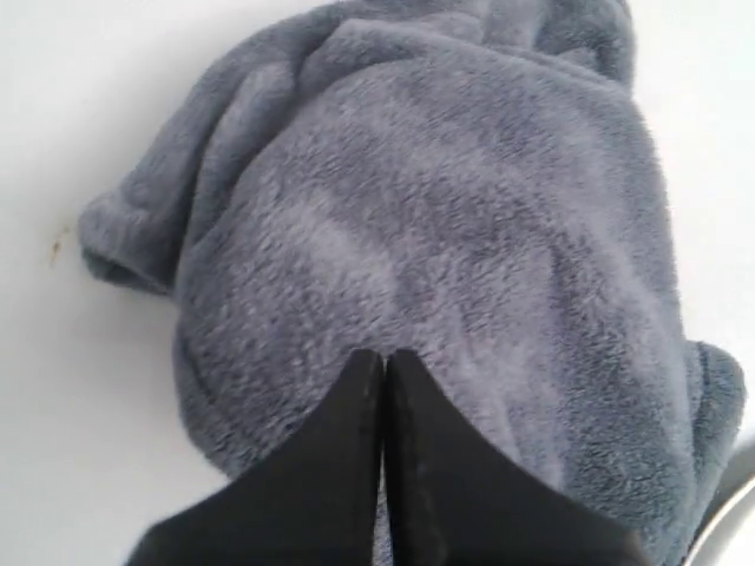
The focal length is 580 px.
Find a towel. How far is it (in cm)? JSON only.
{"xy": [426, 176], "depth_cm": 19.5}
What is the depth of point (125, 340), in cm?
28.0
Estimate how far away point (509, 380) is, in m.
0.194
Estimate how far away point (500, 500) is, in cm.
6.4
